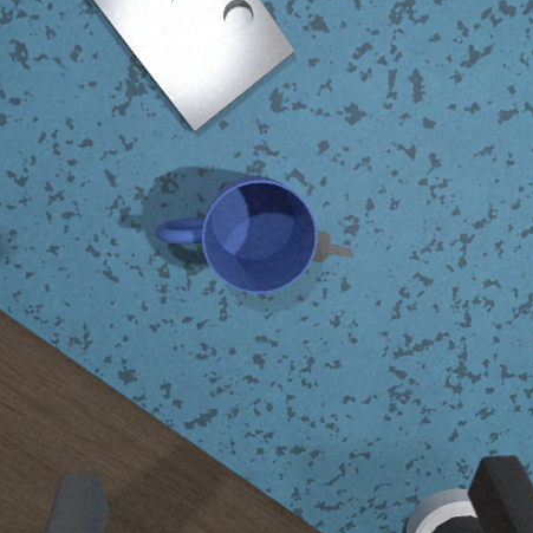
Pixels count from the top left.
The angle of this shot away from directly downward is 15°.
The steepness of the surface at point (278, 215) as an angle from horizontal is 0°.
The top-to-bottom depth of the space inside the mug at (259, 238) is 0.08 m.
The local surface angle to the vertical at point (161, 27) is 90°.
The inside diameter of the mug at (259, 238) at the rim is 0.07 m.
